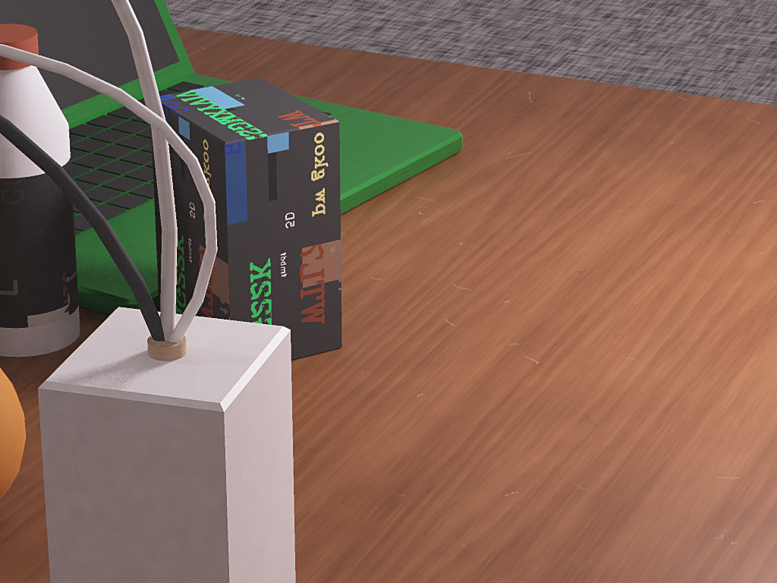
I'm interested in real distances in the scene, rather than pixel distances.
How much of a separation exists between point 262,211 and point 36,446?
0.15 m

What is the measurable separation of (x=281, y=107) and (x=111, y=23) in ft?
1.20

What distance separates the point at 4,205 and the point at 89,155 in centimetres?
25.3

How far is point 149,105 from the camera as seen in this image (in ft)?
2.68

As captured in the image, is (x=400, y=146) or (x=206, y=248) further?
(x=400, y=146)

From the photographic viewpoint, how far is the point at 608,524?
1.00 metres

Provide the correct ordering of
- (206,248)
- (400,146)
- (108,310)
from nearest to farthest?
(206,248), (108,310), (400,146)

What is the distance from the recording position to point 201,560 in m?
0.81

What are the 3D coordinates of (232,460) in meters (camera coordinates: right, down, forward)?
(-0.051, 0.056, 0.804)

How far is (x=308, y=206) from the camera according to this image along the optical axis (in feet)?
3.70

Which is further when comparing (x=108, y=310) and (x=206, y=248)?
(x=108, y=310)

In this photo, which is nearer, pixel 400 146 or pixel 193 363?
pixel 193 363

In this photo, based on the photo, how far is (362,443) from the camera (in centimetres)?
107.4

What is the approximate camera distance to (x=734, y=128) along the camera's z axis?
57.43 inches

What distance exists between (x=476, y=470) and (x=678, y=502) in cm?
8.9

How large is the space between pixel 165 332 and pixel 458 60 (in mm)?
2795

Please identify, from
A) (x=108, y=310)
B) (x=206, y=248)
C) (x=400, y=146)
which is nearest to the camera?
(x=206, y=248)

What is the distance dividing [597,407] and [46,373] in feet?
0.84

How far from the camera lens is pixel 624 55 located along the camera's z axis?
3.61 m

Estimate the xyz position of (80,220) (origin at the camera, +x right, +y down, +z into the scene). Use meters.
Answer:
(-0.162, -0.037, 1.285)

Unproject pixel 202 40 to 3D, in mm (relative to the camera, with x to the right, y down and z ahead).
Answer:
(-124, -167, 1625)

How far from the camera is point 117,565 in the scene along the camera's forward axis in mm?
826

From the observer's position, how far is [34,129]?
112.2 cm
